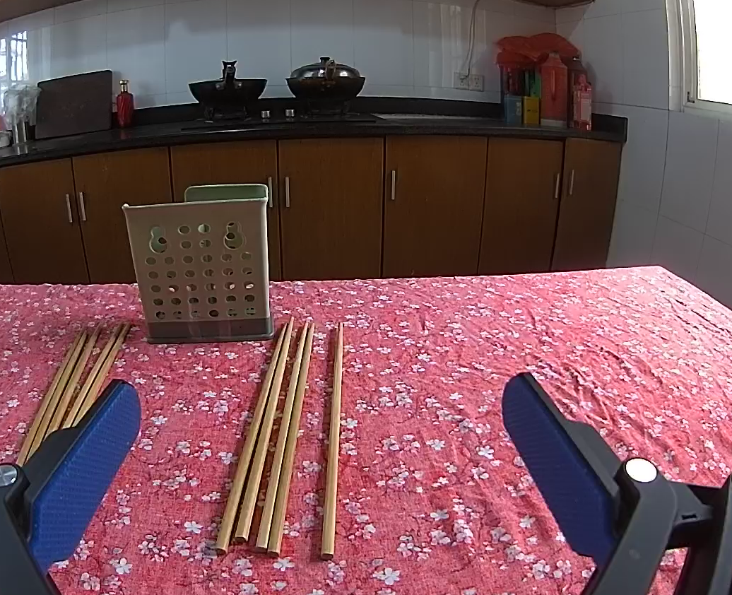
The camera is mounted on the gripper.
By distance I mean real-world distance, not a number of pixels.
Distance (point (x=514, y=253), point (x=489, y=51)) ... 1.08 m
point (x=489, y=51) distance from viewpoint ... 1.95 m
more distant: point (x=397, y=94) or point (x=581, y=470) ... point (x=397, y=94)
point (x=436, y=181) depth ... 1.59 m
point (x=364, y=254) range from camera ... 1.66 m
point (x=397, y=94) ↔ point (x=364, y=254) distance ... 0.88 m
point (x=624, y=386) camera range ... 0.36 m
